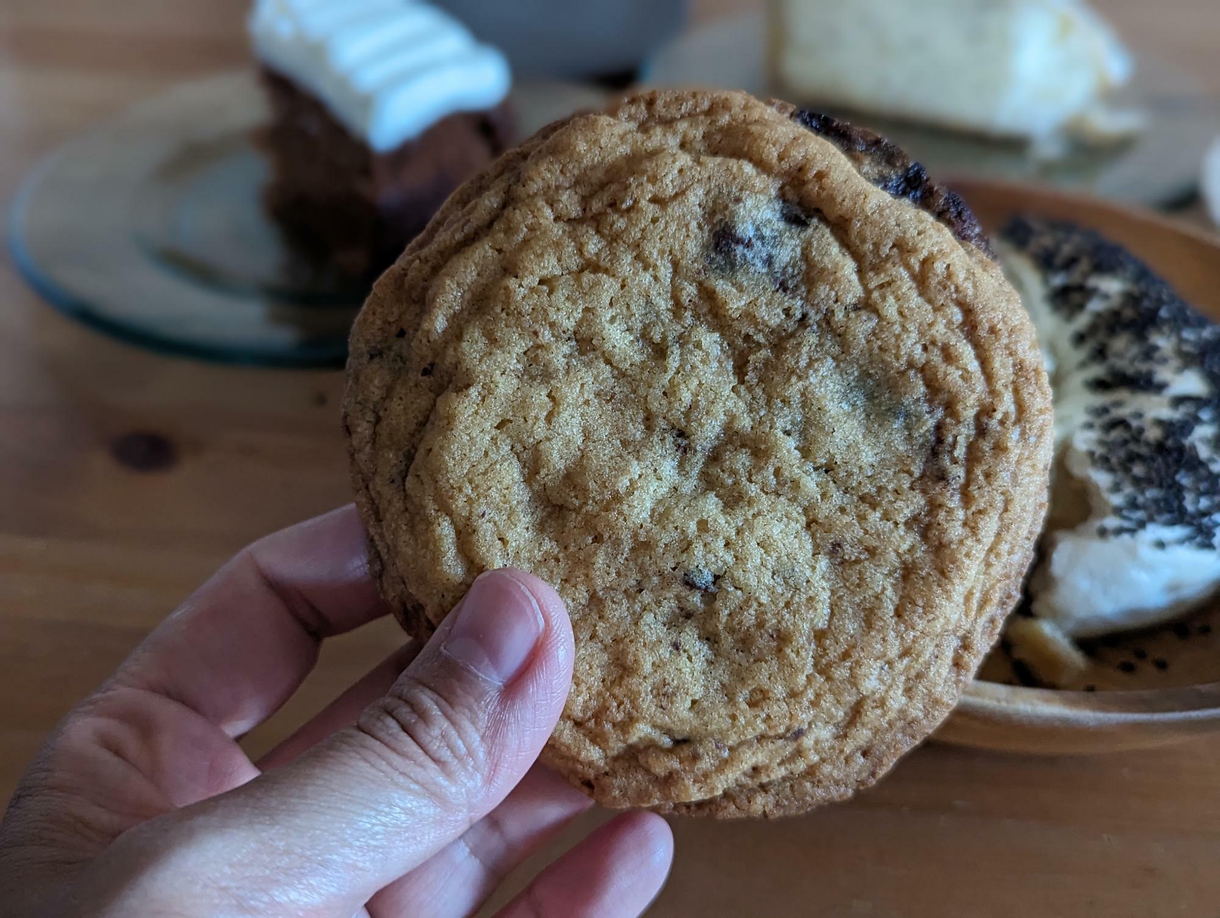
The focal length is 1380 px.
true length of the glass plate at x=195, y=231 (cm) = 18.0
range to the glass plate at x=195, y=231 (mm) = 415
